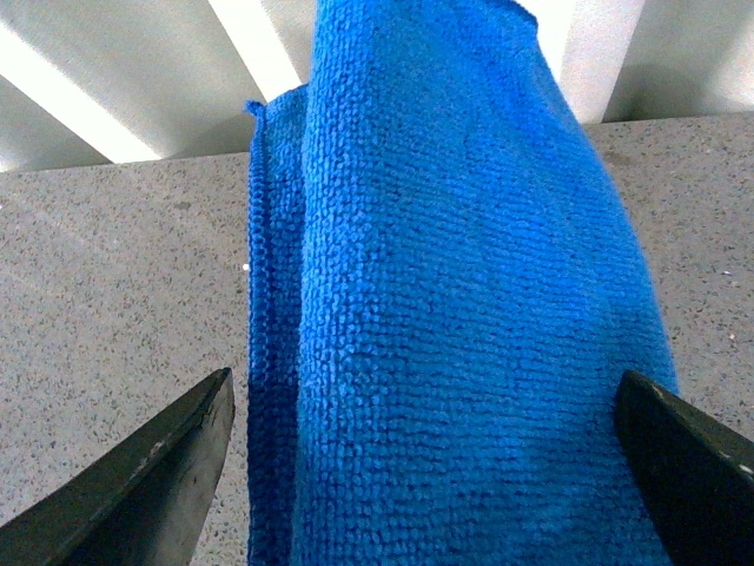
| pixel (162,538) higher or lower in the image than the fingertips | lower |
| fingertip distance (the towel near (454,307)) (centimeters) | 2 |
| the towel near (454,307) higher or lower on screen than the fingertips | higher |
